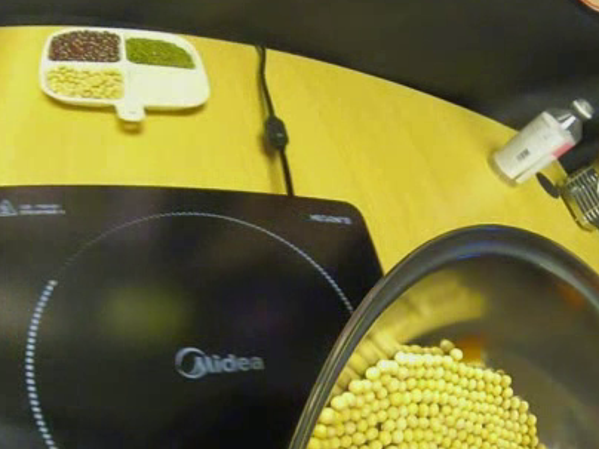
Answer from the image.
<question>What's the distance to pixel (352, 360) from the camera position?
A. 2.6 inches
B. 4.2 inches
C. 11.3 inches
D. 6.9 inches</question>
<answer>D.</answer>
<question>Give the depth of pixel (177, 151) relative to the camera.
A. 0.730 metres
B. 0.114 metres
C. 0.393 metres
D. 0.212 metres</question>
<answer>C.</answer>
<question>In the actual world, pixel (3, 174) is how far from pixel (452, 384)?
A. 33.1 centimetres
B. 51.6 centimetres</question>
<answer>A.</answer>
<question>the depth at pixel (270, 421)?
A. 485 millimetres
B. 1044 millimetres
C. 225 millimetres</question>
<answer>C.</answer>
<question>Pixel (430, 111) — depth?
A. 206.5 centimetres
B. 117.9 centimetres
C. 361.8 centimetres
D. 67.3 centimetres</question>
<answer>D.</answer>
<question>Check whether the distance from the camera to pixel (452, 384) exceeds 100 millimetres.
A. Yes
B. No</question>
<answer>A.</answer>
